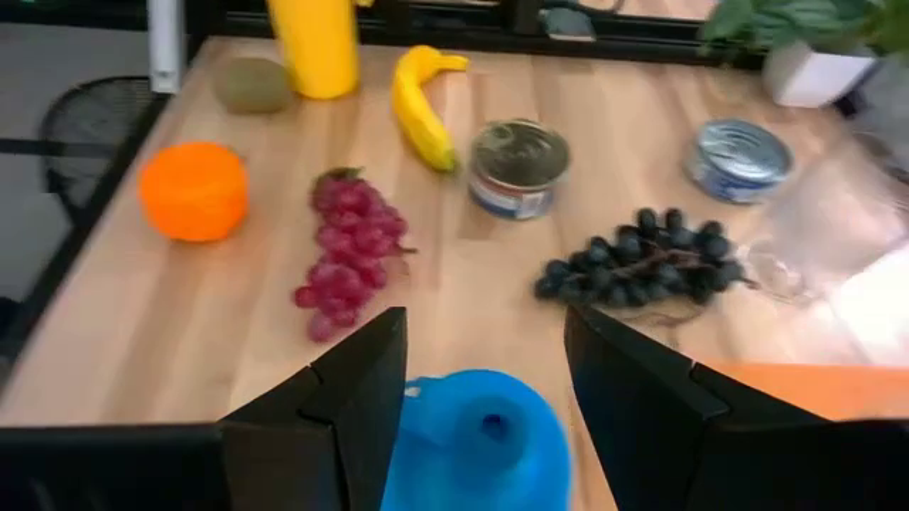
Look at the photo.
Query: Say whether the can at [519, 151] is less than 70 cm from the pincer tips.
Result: yes
